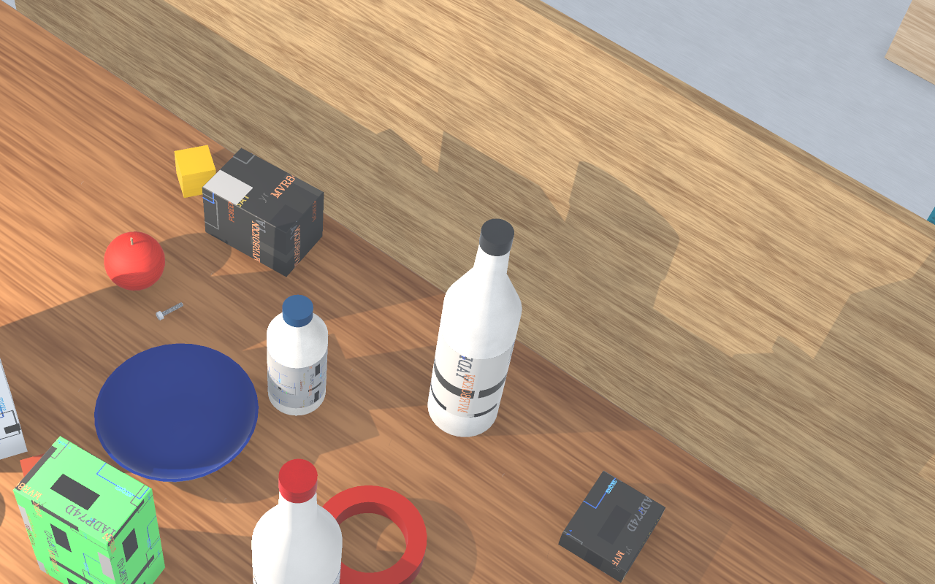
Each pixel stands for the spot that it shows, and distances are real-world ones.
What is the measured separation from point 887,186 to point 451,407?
1.69 meters

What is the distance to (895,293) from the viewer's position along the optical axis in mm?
1460

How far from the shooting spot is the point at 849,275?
148.6 centimetres

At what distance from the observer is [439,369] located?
136.8cm

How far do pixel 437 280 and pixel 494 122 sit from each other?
14.83 inches

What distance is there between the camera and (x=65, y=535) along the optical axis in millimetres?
1185

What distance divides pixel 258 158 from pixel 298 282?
0.482 ft

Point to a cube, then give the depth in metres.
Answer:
(193, 169), 1.561 metres

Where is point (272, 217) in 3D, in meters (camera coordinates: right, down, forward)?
(-0.213, -0.081, 1.479)

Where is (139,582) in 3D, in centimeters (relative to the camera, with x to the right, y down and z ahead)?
(-30.6, 27.2, 126.7)

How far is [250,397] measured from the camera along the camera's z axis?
1398 millimetres

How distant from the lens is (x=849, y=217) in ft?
4.70

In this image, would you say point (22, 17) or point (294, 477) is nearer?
point (294, 477)

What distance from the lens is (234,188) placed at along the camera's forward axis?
1.50 meters

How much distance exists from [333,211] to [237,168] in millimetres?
540

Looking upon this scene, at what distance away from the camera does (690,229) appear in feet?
5.23

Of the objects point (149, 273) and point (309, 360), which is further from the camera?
point (149, 273)

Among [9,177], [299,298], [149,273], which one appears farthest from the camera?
[9,177]
